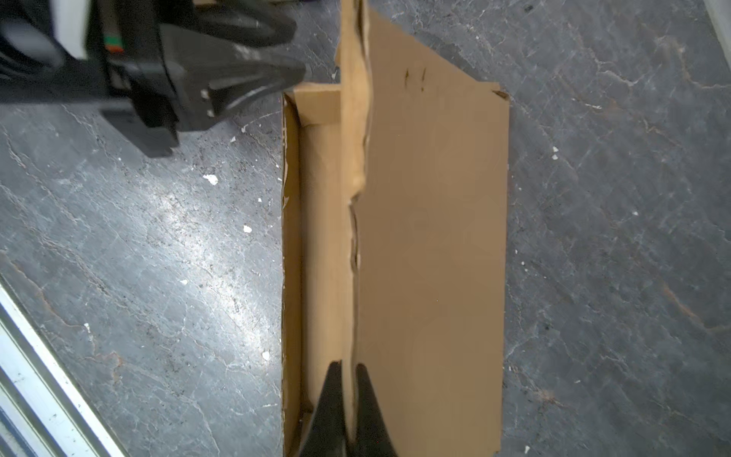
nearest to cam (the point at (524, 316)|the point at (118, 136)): point at (118, 136)
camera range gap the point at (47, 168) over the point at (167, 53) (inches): 3.9
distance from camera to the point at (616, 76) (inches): 10.1
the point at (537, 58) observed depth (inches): 9.8
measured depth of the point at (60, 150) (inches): 8.7
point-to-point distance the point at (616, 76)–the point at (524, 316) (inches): 9.6
